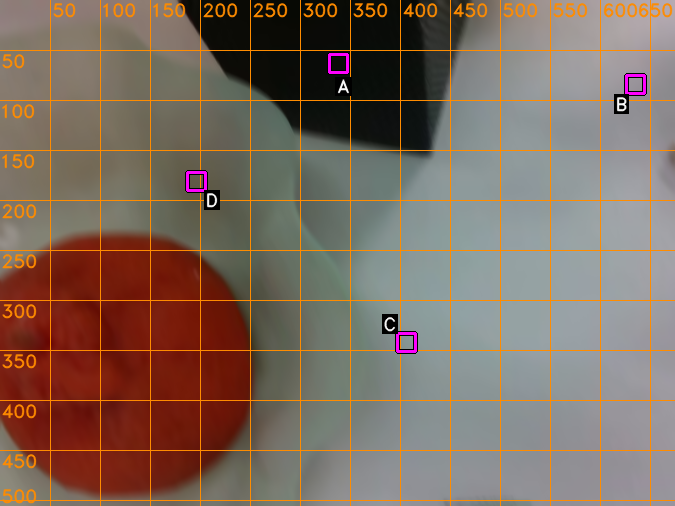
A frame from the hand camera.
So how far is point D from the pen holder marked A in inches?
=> 2.8 in.
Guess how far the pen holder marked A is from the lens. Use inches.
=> 7.7 in.
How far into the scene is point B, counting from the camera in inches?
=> 9.1 in.
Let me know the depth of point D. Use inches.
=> 9.3 in.
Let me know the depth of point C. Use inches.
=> 8.9 in.
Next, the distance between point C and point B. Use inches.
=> 4.8 in.
